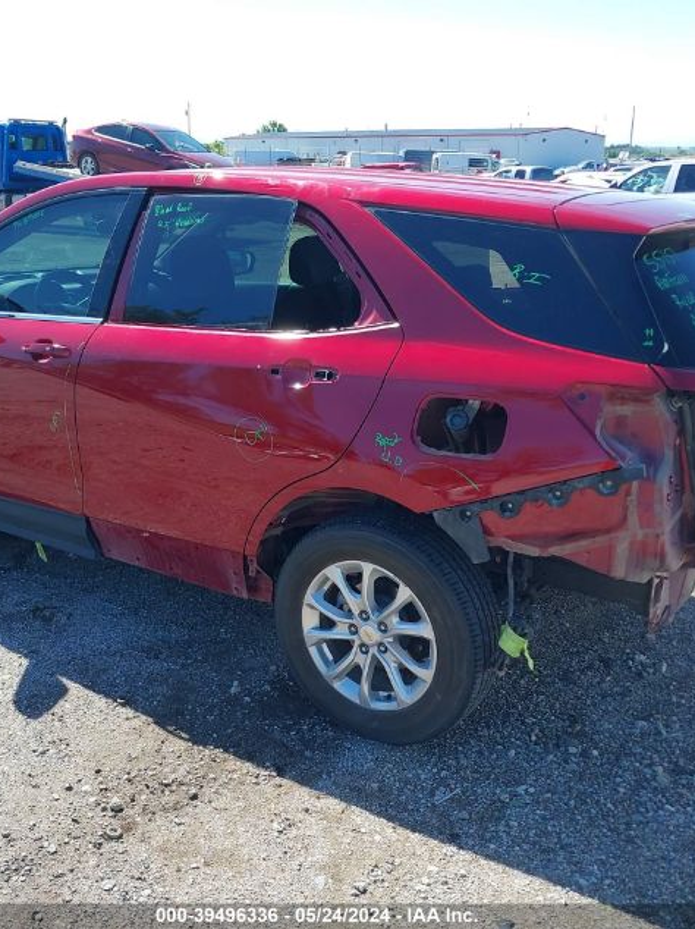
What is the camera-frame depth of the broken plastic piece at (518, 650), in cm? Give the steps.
Opposite edges: (502, 624), (533, 671)
Real size across the line of sight ≈ 19.0 cm
Apparent size = sqrt((533 - 502)^2 + (671 - 624)^2) = 56 px
Focal length ≈ 980 px
Depth = focal length * real size / apparent size = 980 * 19.0 / 56 = 332.5 cm
